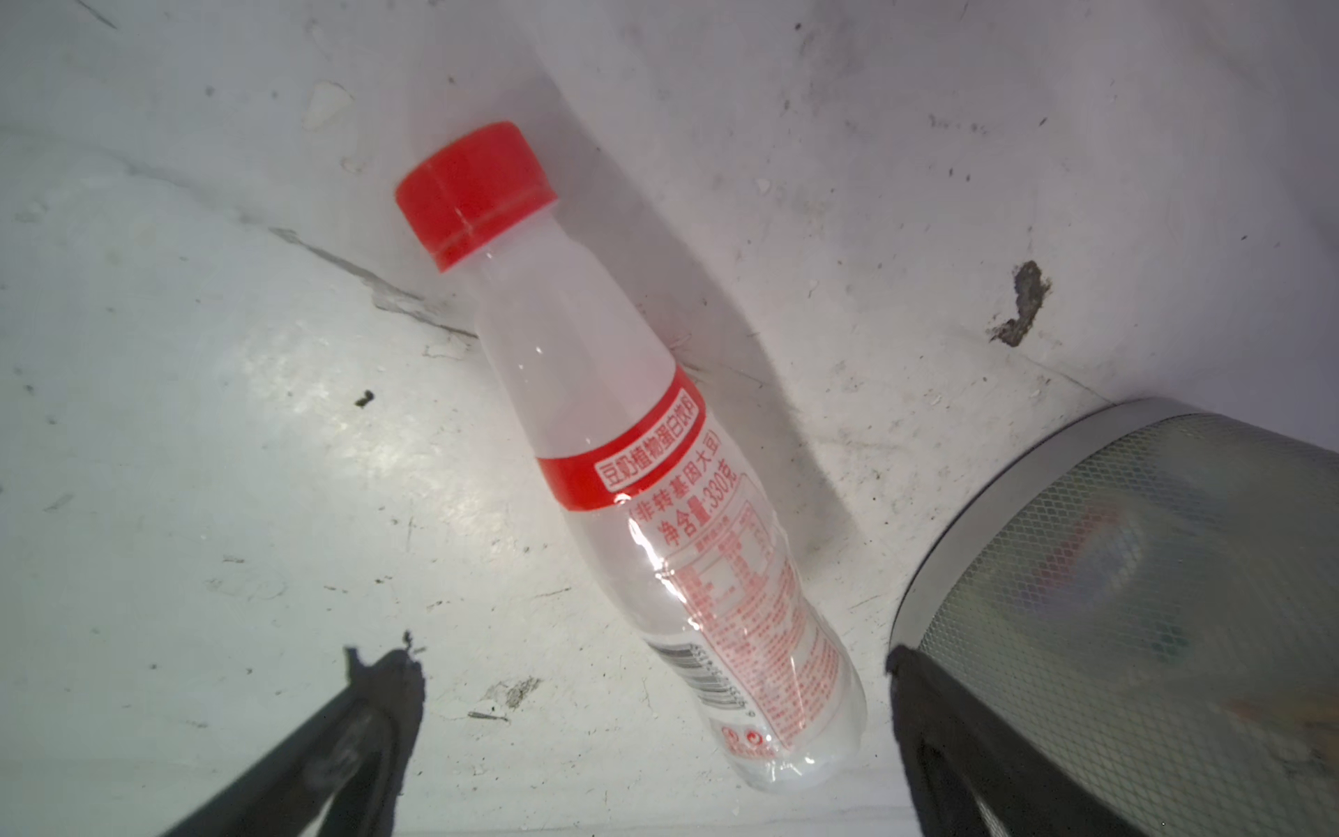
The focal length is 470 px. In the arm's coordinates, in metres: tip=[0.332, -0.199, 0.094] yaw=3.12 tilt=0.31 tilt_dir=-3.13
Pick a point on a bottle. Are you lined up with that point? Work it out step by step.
Bottle: pixel (671, 518)
Spot straight below the gripper: (631, 592)
Offset right in the picture ≈ 0.011 m
Offset up in the picture ≈ 0.018 m
Picture right, in the arm's axes = (cos(yaw), sin(yaw)) = (cos(3.12), sin(3.12)) = (-1.000, 0.022)
Picture up, in the arm's axes = (-sin(yaw), cos(yaw)) = (-0.022, -1.000)
Move = offset right × picture right + offset up × picture up = 0.011 × (-1.000, 0.022) + 0.018 × (-0.022, -1.000) = (-0.011, -0.018) m
Target = tip + move = (0.332, -0.199) + (-0.011, -0.018) = (0.321, -0.217) m
Distance to move = √((-0.011)² + (-0.018)²) = 0.021 m
Lined up (within 0.02 m)? 0.021 ≥ 0.02, so no
